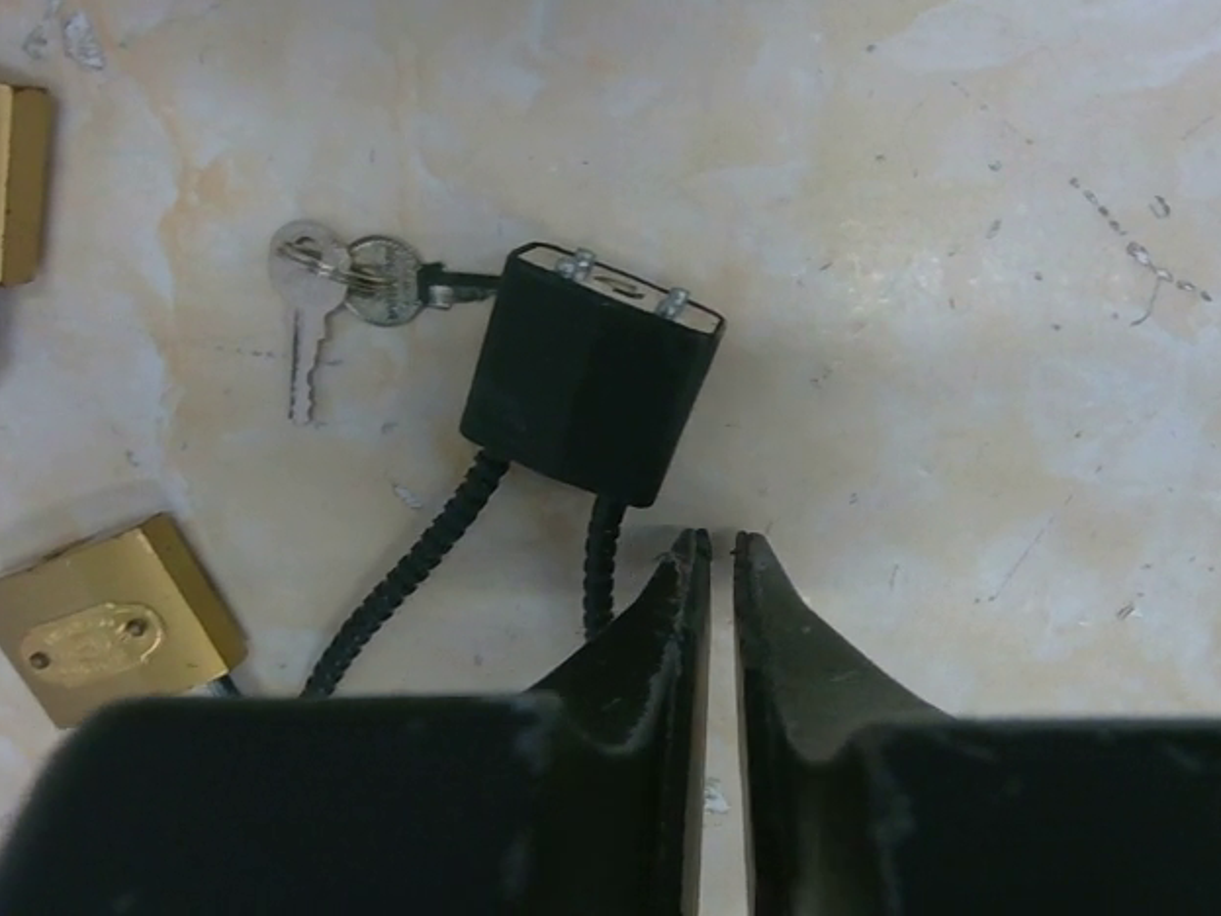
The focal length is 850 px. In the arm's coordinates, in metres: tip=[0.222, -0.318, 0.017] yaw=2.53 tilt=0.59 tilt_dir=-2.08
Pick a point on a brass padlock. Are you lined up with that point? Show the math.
Brass padlock: pixel (112, 623)
Where the gripper would land: (724, 542)
Gap right in the image ~ -0.105 m
Gap up in the image ~ -0.012 m
Image right, in the arm's axes = (cos(yaw), sin(yaw)) = (cos(2.53), sin(2.53)) = (-0.819, 0.574)
Image up, in the arm's axes = (-sin(yaw), cos(yaw)) = (-0.574, -0.819)
Move = gap right * image right + gap up * image up = -0.105 * (-0.819, 0.574) + (-0.012) * (-0.574, -0.819) = (0.093, -0.050) m
Target = tip + move = (0.222, -0.318) + (0.093, -0.050) = (0.315, -0.368) m
Distance to move = sqrt(0.093**2 + (-0.050)**2) = 0.106 m
Lined up (within 0.02 m)? 0.106 >= 0.02, so no
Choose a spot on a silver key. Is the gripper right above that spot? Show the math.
Silver key: pixel (314, 294)
Where the gripper would land: (724, 542)
Gap right in the image ~ -0.068 m
Gap up in the image ~ 0.044 m
Image right, in the arm's axes = (cos(yaw), sin(yaw)) = (cos(2.53), sin(2.53)) = (-0.819, 0.574)
Image up, in the arm's axes = (-sin(yaw), cos(yaw)) = (-0.574, -0.819)
Move = gap right * image right + gap up * image up = -0.068 * (-0.819, 0.574) + 0.044 * (-0.574, -0.819) = (0.030, -0.075) m
Target = tip + move = (0.222, -0.318) + (0.030, -0.075) = (0.252, -0.393) m
Distance to move = sqrt(0.030**2 + (-0.075)**2) = 0.081 m
Lined up (within 0.02 m)? 0.081 >= 0.02, so no
